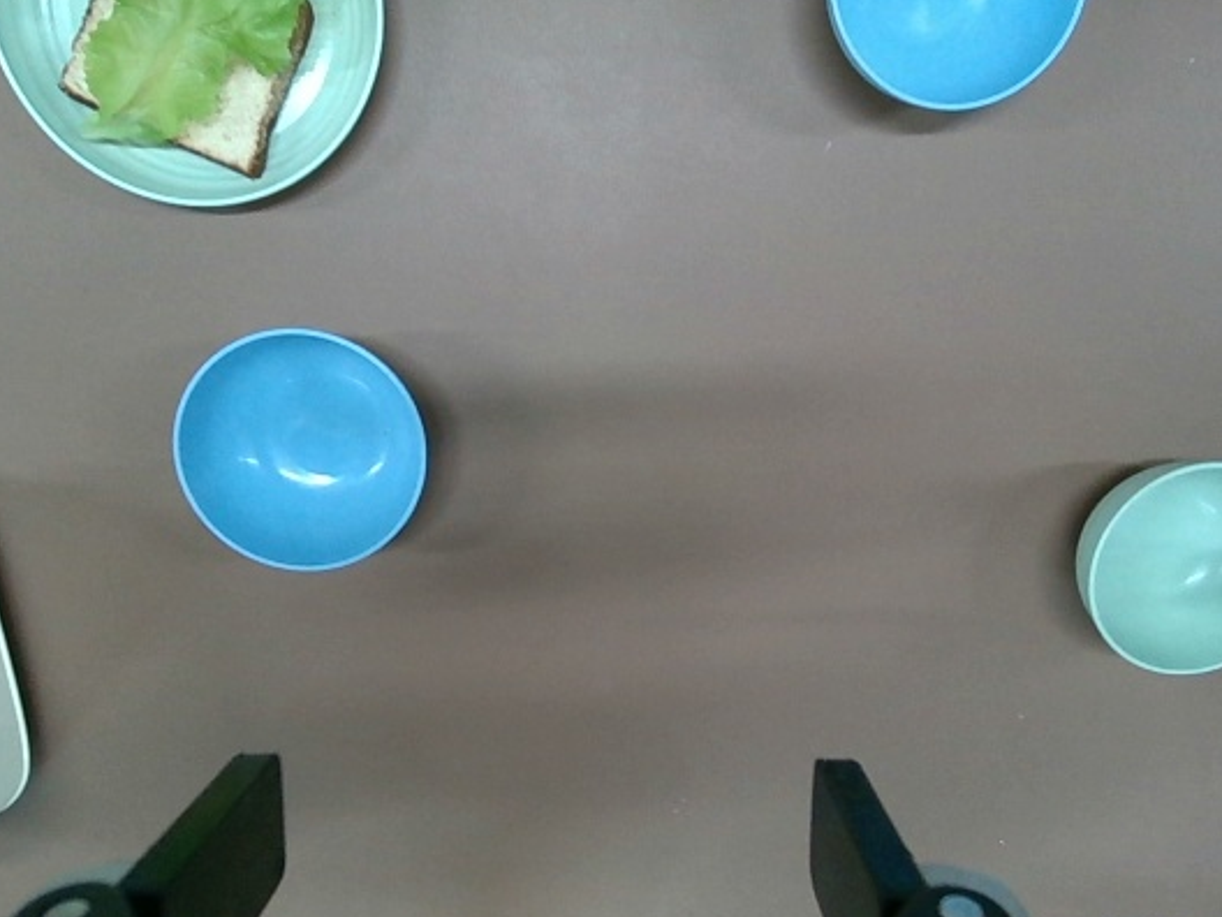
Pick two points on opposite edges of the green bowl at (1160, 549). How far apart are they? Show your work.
True size ≈ 13.4 cm
Edges: (1194, 464), (1194, 672)
Size in pixels = 672 - 464 = 208 px
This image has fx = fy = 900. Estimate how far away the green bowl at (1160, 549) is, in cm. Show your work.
Depth = focal length × true size / size in pixels = 900 × 13.4 / 208 = 58.0 cm
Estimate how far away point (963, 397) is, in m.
0.549
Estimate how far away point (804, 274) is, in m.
0.527
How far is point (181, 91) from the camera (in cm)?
46.1
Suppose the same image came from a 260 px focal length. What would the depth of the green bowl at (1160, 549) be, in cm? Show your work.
Depth = focal length × true size / size in pixels = 260 × 13.4 / 208 = 16.8 cm
